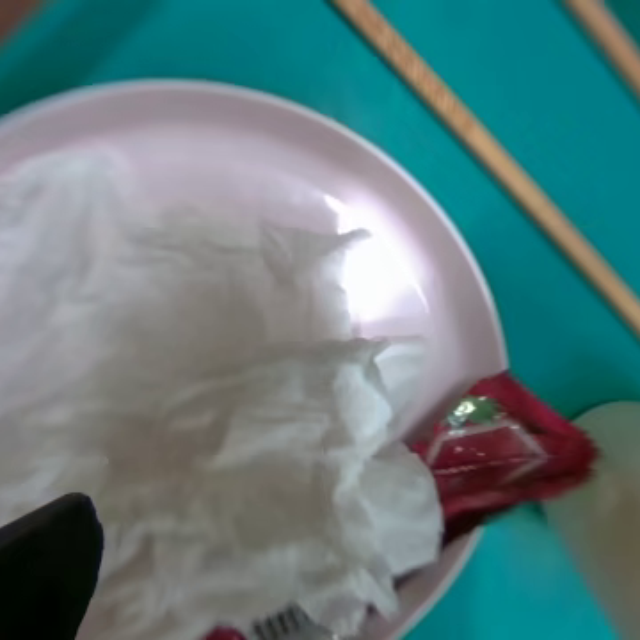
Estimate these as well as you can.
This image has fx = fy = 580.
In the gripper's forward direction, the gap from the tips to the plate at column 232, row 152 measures 10.2 centimetres.
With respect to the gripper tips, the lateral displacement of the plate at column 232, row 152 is 4.2 centimetres left.
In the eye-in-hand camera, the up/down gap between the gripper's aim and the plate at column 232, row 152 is 4.3 centimetres up.
